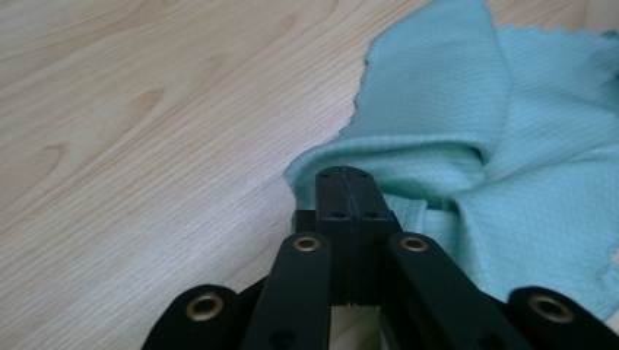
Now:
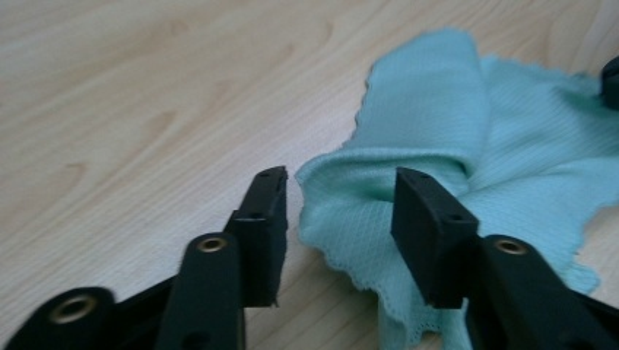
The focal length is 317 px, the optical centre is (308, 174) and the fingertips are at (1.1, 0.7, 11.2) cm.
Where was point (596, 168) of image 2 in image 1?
out of view
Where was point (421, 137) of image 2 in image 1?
[428, 121]
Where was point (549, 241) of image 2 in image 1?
[583, 239]
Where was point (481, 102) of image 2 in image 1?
[498, 76]
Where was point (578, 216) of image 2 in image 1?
[617, 210]
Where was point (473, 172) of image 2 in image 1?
[490, 159]
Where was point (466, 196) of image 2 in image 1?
[484, 188]
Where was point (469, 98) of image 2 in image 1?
[484, 72]
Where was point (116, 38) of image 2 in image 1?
[102, 8]
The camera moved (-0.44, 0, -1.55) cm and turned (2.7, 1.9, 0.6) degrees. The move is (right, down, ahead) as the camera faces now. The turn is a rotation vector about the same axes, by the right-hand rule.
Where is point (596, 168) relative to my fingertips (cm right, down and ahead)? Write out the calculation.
Same point in image 1: out of view, so can't triangulate
Estimated depth: about 13.5 cm
Right of the camera = (x - centre x) * depth / focal length = (596 - 308) * 13.5 / 317 = 12.3 cm
Down from the camera = (y - centre y) * depth / focal length = (168 - 174) * 13.5 / 317 = -0.3 cm
Offset = (right, down, depth) - fingertips = (12.3, -0.3, 13.5) - (1.1, 0.7, 11.2) = (11.2, -1.0, 2.3) cm
Between the fingers? no
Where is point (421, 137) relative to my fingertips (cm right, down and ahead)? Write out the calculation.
Same point in image 1: (428, 121)
Lens distortion: small
Without the rotation = (428, 121) rotated by (-2.7, -1.9, -0.6) degrees = (415, 136)
Parallax in x = 415 - 421 = -6 px, too small to triangulate
Estimated depth: about 13.8 cm
Right of the camera = (x - centre x) * depth / focal length = (421 - 308) * 13.8 / 317 = 4.9 cm
Down from the camera = (y - centre y) * depth / focal length = (137 - 174) * 13.8 / 317 = -1.6 cm
Offset = (right, down, depth) - fingertips = (4.9, -1.6, 13.8) - (1.1, 0.7, 11.2) = (3.8, -2.3, 2.6) cm
Between the fingers? no
